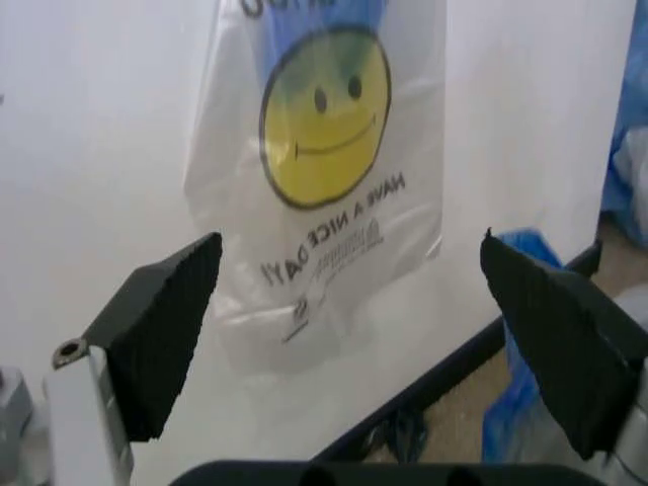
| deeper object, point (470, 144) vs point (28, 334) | point (470, 144) |
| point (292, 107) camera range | 26.7 cm |
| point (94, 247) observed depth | 26.6 cm |
